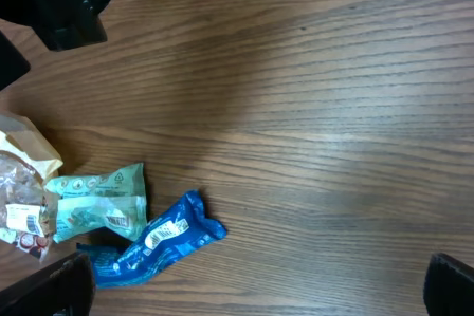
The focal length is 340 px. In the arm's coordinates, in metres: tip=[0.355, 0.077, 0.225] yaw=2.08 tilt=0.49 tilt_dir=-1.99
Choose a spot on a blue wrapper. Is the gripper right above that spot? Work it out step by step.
Blue wrapper: pixel (181, 230)
Where the gripper would land: (334, 173)
Offset right in the image ~ -0.142 m
Offset up in the image ~ -0.060 m
Image right, in the arm's axes = (cos(yaw), sin(yaw)) = (cos(2.08), sin(2.08)) = (-0.487, 0.873)
Image up, in the arm's axes = (-sin(yaw), cos(yaw)) = (-0.873, -0.487)
Move = offset right * image right + offset up * image up = -0.142 * (-0.487, 0.873) + (-0.060) * (-0.873, -0.487) = (0.122, -0.095) m
New position = tip + move = (0.355, 0.077) + (0.122, -0.095) = (0.477, -0.018) m
Length of the move = sqrt(0.122**2 + (-0.095)**2) = 0.155 m
Lined up (within 0.02 m)? 0.155 >= 0.02, so no
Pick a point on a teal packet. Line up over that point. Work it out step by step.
Teal packet: pixel (104, 201)
Where the gripper would land: (334, 173)
Offset right in the image ~ -0.231 m
Offset up in the image ~ -0.037 m
Image right, in the arm's axes = (cos(yaw), sin(yaw)) = (cos(2.08), sin(2.08)) = (-0.487, 0.873)
Image up, in the arm's axes = (-sin(yaw), cos(yaw)) = (-0.873, -0.487)
Move = offset right * image right + offset up * image up = -0.231 * (-0.487, 0.873) + (-0.037) * (-0.873, -0.487) = (0.145, -0.184) m
New position = tip + move = (0.355, 0.077) + (0.145, -0.184) = (0.500, -0.107) m
Length of the move = sqrt(0.145**2 + (-0.184)**2) = 0.234 m
Lined up already (within 0.02 m)? 0.234 >= 0.02, so no
